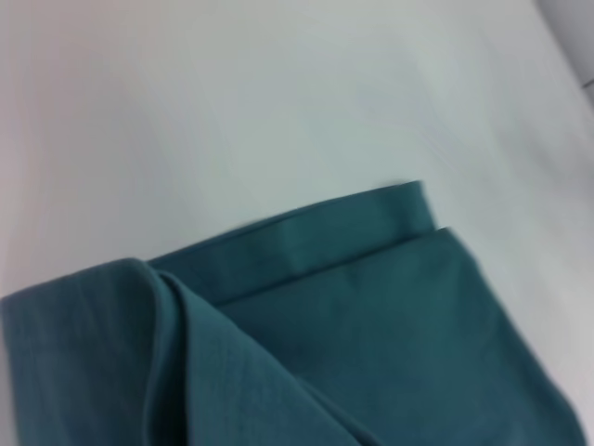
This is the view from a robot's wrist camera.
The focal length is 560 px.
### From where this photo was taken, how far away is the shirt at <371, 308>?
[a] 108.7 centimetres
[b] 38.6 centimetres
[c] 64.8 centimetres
[b] 38.6 centimetres

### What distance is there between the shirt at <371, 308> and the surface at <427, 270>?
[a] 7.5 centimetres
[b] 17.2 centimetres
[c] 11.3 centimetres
[a] 7.5 centimetres

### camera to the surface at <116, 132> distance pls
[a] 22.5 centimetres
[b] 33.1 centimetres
[b] 33.1 centimetres

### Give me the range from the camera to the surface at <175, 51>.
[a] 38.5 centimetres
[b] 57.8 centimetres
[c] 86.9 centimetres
[a] 38.5 centimetres

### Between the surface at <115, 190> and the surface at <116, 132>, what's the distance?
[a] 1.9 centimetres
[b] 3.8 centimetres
[b] 3.8 centimetres

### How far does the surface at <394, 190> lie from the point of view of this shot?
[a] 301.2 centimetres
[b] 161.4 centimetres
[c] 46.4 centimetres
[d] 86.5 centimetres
[c] 46.4 centimetres

